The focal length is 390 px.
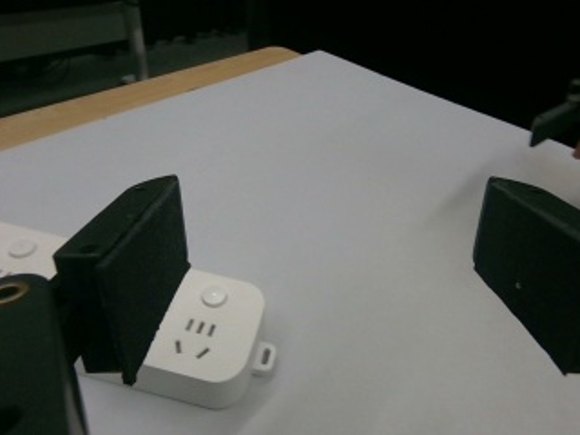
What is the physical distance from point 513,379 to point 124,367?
260 millimetres

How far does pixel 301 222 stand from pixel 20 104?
2061mm

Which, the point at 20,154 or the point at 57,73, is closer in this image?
the point at 20,154

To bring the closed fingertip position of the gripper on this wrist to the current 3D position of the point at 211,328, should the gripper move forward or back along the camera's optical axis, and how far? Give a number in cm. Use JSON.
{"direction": "forward", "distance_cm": 11.3}

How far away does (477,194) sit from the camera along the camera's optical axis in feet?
1.322

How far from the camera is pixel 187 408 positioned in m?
0.219

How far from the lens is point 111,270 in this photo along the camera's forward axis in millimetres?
72

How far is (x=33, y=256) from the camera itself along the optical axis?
24.9 cm

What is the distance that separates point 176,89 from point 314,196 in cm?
29.7

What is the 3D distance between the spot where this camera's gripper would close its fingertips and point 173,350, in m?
0.144

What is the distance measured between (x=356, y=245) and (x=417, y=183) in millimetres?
125

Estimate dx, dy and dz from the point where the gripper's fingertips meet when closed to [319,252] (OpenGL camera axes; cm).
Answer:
(1.1, -2.7, -20.8)

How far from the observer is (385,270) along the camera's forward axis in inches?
12.26

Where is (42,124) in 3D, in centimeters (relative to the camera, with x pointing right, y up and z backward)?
(-27.8, 10.5, -45.0)

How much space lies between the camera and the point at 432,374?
0.817ft

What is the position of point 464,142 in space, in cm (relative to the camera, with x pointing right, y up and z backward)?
(22.0, 9.5, -48.6)

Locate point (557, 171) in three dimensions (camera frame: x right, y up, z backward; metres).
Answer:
(0.320, 0.055, -0.457)

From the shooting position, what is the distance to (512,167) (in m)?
0.452

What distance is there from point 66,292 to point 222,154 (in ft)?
1.138

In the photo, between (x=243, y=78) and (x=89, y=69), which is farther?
(x=89, y=69)

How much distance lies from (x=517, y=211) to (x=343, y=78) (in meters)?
0.555

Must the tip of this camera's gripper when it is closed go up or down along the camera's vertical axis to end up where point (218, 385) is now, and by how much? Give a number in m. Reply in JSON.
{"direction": "down", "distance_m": 0.084}

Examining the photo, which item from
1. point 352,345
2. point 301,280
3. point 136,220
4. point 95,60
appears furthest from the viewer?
point 95,60

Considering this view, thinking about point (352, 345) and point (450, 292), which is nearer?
point (352, 345)

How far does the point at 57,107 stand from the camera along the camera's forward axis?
0.483 m

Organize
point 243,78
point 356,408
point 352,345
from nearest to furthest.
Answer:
1. point 356,408
2. point 352,345
3. point 243,78

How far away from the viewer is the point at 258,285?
0.947 feet
